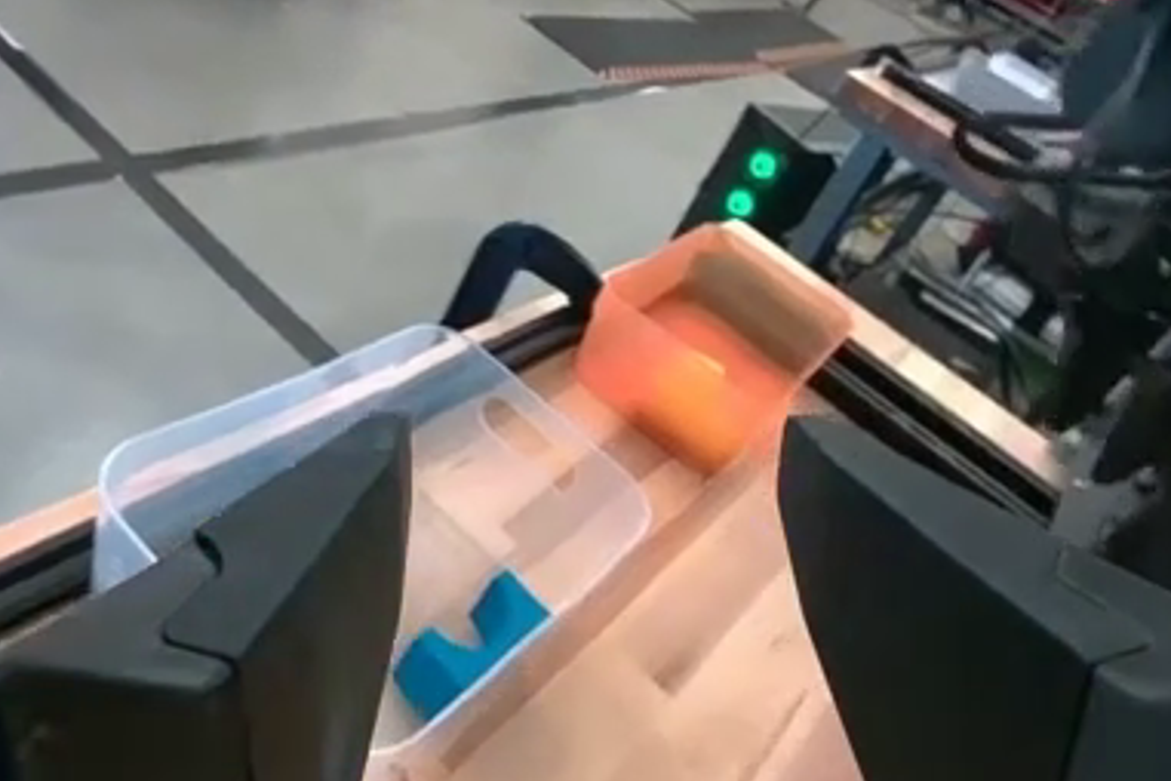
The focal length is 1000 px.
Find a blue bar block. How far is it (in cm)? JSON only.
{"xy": [437, 668], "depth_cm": 37.7}
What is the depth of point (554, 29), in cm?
416.5
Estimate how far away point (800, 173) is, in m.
2.40
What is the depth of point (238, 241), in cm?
213.9
